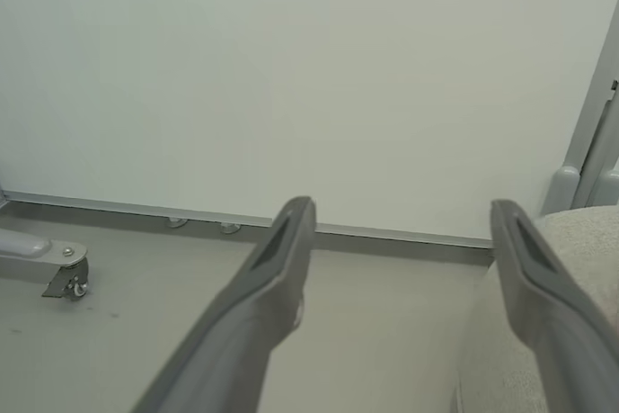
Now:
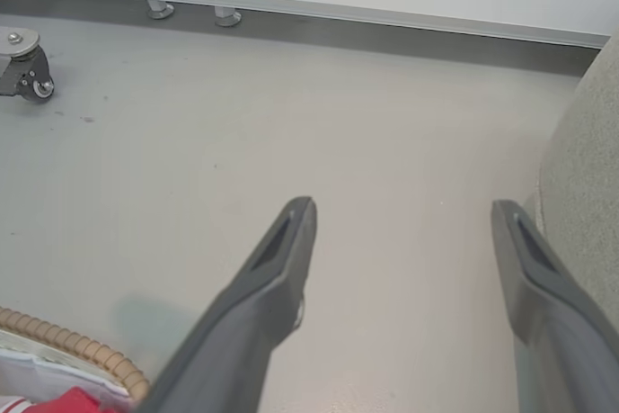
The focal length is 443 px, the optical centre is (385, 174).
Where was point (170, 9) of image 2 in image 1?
[184, 221]
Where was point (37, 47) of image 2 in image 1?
[84, 258]
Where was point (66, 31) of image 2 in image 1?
[99, 238]
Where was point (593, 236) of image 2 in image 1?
[477, 405]
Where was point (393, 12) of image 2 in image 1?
[357, 226]
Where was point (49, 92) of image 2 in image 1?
[84, 291]
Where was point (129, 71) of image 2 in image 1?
[149, 272]
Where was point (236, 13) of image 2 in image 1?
[237, 225]
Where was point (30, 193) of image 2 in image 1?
[63, 379]
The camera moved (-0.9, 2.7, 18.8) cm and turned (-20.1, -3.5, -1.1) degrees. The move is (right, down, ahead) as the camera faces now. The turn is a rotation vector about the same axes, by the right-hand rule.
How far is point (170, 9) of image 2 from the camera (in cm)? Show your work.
Same point in image 1: (184, 221)
Lens distortion: small
Corrected for the turn = (184, 221) rotated by (20.1, 3.5, 1.1) degrees = (212, 60)
Disparity in y = 60 - 9 = 51 px
Pixels from centre = 60 - 174 = -114 px
Depth = (focal length * move down - pixels from centre * move ahead) / disparity = (443 * 2.7 - (-114) * 18.8) / 51 = (1196.1 - (-2143.2)) / 51 = 3339.3 / 51 = 65.5 cm
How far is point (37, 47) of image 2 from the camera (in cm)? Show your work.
Same point in image 1: (84, 258)
Lens distortion: too large to triangulate
Depth by eye: about 51.4 cm
